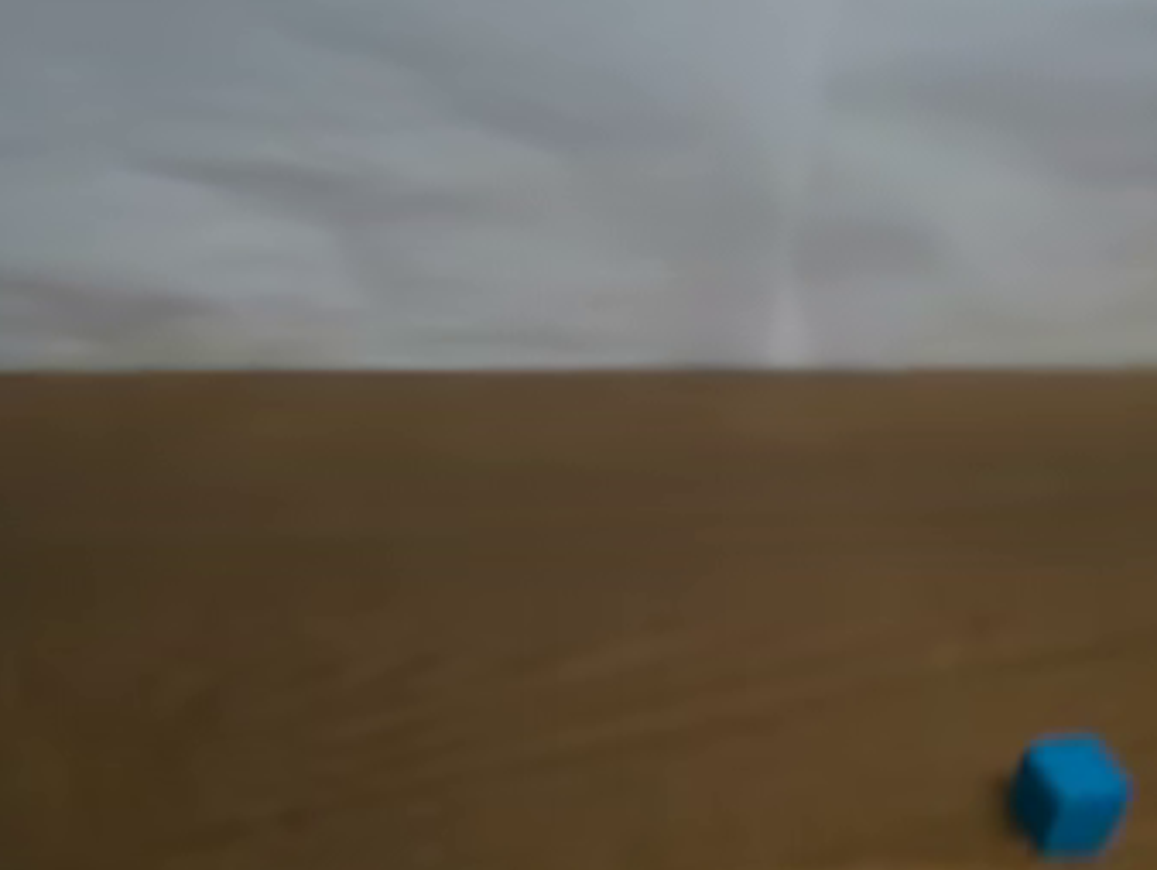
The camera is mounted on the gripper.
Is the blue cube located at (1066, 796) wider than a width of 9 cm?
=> No.
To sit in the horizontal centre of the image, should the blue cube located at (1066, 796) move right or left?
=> left
